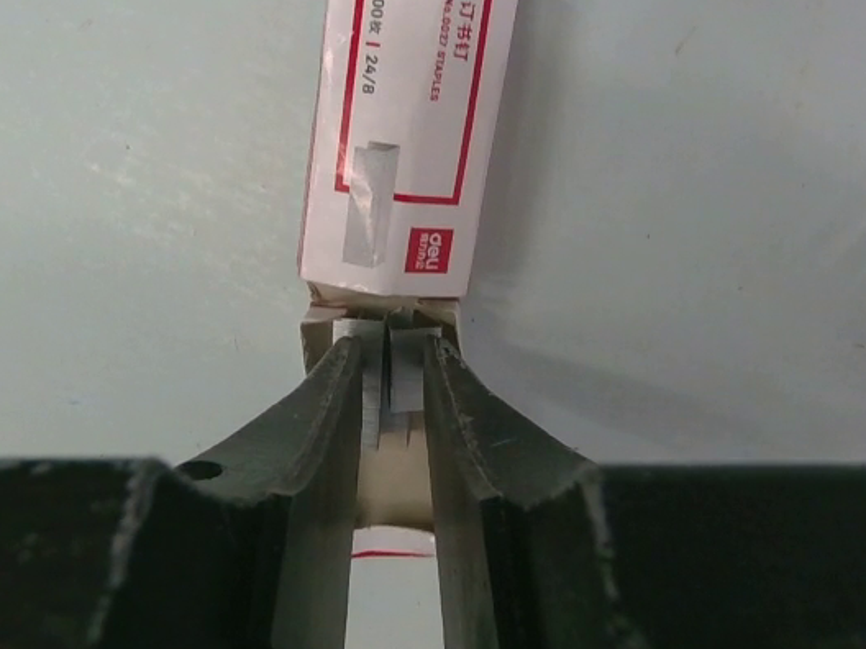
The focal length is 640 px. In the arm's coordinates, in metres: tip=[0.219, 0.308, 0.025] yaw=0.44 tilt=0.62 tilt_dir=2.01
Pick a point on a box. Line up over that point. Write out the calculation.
Box: pixel (419, 15)
Where the gripper would land: (391, 344)
Gap right in the image: about 0.006 m
Gap up in the image: about 0.071 m
Image right, in the arm's axes = (cos(yaw), sin(yaw)) = (cos(0.44), sin(0.44)) = (0.905, 0.426)
Image up, in the arm's axes = (-sin(yaw), cos(yaw)) = (-0.426, 0.905)
Move = gap right * image right + gap up * image up = 0.006 * (0.905, 0.426) + 0.071 * (-0.426, 0.905) = (-0.025, 0.067) m
Goal = tip + move = (0.219, 0.308) + (-0.025, 0.067) = (0.194, 0.375) m
Distance to move = sqrt((-0.025)^2 + 0.067^2) = 0.072 m
Lined up before the move (within 0.02 m)? 0.072 >= 0.02, so no
